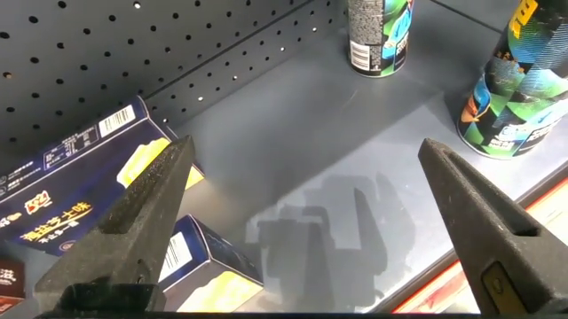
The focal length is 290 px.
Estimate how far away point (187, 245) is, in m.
0.164
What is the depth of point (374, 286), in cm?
22.4
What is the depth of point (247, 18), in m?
0.307
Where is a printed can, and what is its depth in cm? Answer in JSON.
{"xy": [379, 17], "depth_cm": 27.2}
